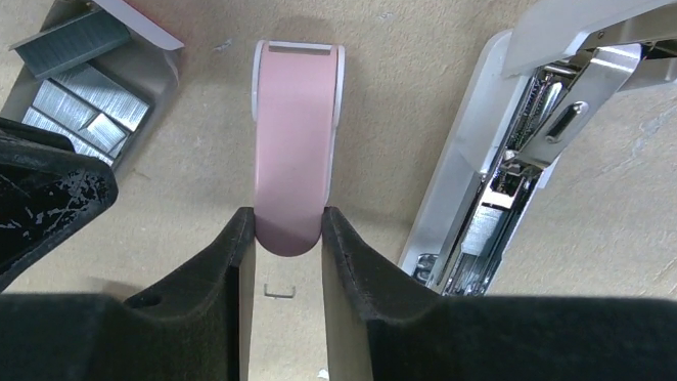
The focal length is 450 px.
From fingertips to the small white stapler, what's the distance, in millimeters? Answer in JSON.
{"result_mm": 101}

